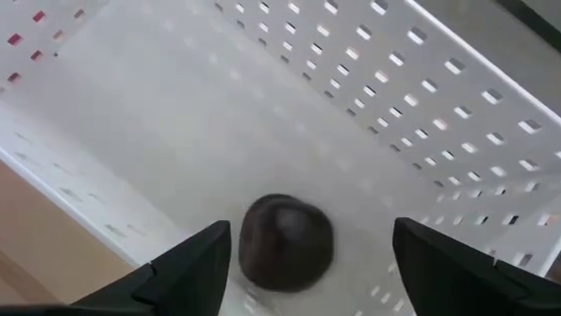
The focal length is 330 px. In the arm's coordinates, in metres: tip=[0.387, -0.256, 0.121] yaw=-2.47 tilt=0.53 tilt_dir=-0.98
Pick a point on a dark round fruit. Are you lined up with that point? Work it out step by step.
Dark round fruit: pixel (285, 243)
Where the gripper would land: (298, 237)
Gap right in the picture ≈ -0.008 m
Gap up in the picture ≈ -0.004 m
Picture right, in the arm's axes = (cos(yaw), sin(yaw)) = (cos(-2.47), sin(-2.47)) = (-0.783, -0.622)
Picture up, in the arm's axes = (-sin(yaw), cos(yaw)) = (0.622, -0.783)
Move = gap right * picture right + gap up * picture up = -0.008 * (-0.783, -0.622) + (-0.004) * (0.622, -0.783) = (0.004, 0.008) m
Goal = tip + move = (0.387, -0.256) + (0.004, 0.008) = (0.391, -0.248) m
Distance to move = sqrt(0.004^2 + 0.008^2) = 0.009 m
Lined up (within 0.02 m)? 0.009 < 0.02, so yes
